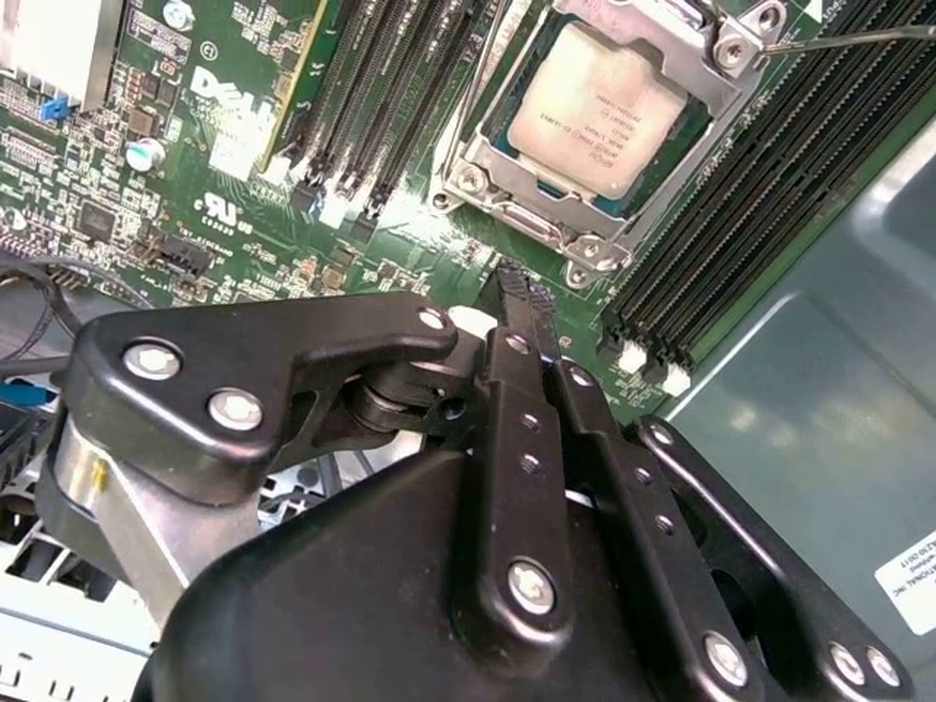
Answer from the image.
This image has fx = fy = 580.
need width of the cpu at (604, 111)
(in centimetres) Around 4.4 centimetres across.
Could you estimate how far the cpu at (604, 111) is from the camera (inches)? Estimated at 6.8 inches.
